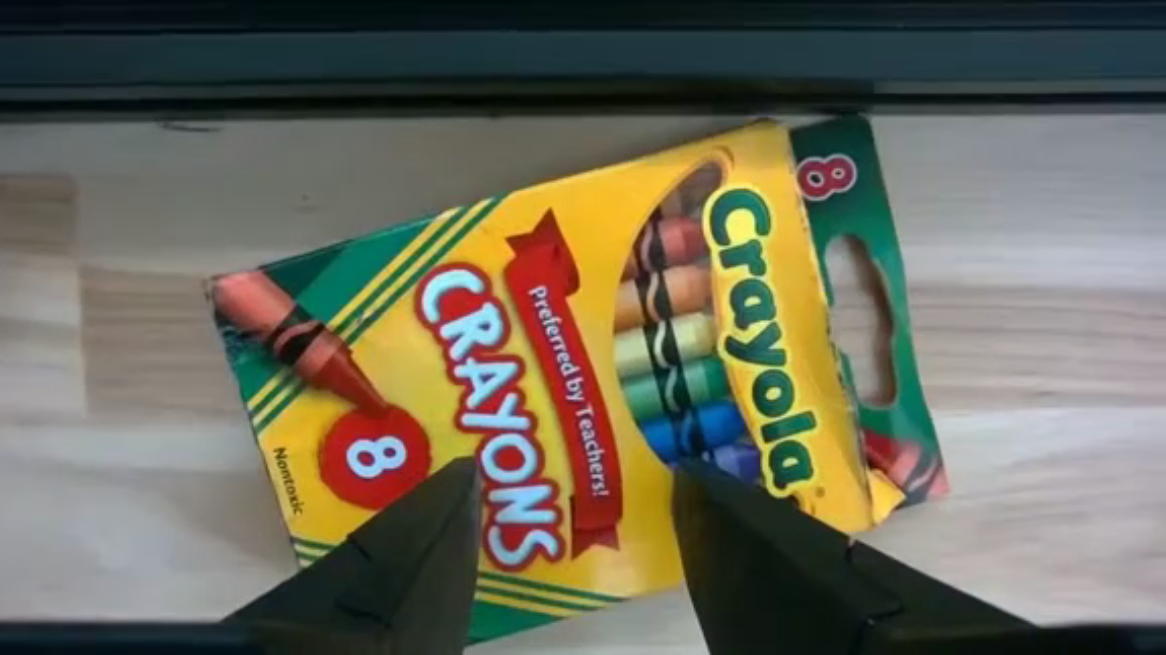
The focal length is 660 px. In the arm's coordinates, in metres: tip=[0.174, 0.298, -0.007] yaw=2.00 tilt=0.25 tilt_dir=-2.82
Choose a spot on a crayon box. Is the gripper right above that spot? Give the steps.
Crayon box: at (568, 331)
Spot straight below the gripper: (583, 481)
Gap right in the image ≈ -0.003 m
Gap up in the image ≈ 0.025 m
Image right, in the arm's axes = (cos(yaw), sin(yaw)) = (cos(2.00), sin(2.00)) = (-0.416, 0.909)
Image up, in the arm's axes = (-sin(yaw), cos(yaw)) = (-0.909, -0.416)
Move = gap right × image right + gap up × image up = -0.003 × (-0.416, 0.909) + 0.025 × (-0.909, -0.416) = (-0.021, -0.013) m
New position = tip + move = (0.174, 0.298) + (-0.021, -0.013) = (0.153, 0.285) m
Distance to move = √((-0.021)² + (-0.013)²) = 0.025 m
Lined up (within 0.02 m)? 0.025 ≥ 0.02, so no
